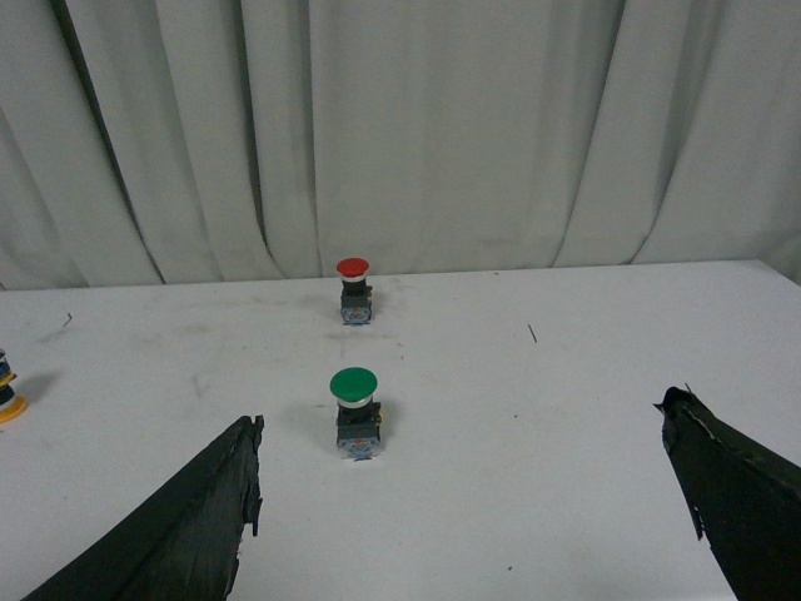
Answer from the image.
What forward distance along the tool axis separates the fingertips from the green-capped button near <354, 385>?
0.244 m.
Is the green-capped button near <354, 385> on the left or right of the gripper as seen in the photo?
Confirmed: left.
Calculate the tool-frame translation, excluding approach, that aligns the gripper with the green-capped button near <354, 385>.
It's 0.047 m left and 0.189 m down.
